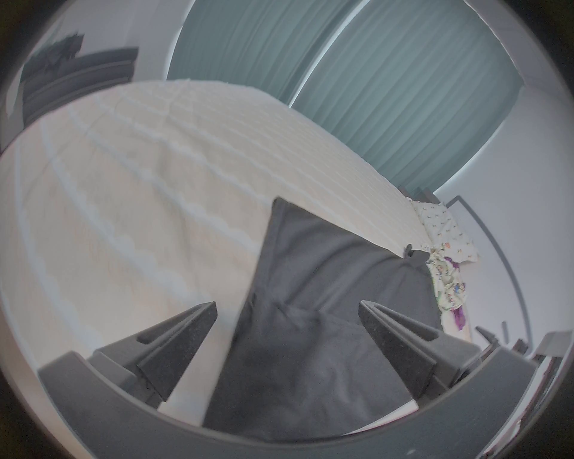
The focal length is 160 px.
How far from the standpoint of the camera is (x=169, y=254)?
114 mm

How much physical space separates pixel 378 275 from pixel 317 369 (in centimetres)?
19.7

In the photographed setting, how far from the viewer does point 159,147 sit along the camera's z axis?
169 millimetres

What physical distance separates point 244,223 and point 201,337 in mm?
124

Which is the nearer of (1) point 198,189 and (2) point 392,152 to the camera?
(1) point 198,189

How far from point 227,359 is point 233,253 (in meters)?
0.092

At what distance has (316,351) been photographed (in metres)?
0.122

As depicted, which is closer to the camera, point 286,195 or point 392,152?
point 286,195

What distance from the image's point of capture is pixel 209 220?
0.505 feet

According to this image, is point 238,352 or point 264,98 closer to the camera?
point 238,352

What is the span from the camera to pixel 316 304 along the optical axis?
6.08 inches

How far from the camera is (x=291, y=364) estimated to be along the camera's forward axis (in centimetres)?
10.6

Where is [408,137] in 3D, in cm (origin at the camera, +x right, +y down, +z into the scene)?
(116.4, -87.7, 110.3)

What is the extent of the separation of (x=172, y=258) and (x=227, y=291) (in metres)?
0.055

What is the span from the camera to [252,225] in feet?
0.589

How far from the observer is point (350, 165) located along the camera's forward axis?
0.651m

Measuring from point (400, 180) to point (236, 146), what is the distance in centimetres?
182.1

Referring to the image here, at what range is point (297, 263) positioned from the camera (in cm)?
17.4

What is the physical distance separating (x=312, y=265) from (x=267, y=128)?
42.4 centimetres

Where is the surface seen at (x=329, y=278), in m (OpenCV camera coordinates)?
(0.053, 0.061, 0.184)

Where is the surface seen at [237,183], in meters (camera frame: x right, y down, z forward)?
(-0.068, -0.065, 0.208)

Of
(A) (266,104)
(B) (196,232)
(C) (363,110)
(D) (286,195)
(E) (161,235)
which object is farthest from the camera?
(C) (363,110)

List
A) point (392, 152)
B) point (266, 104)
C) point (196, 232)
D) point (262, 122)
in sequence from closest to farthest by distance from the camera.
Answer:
point (196, 232)
point (262, 122)
point (266, 104)
point (392, 152)
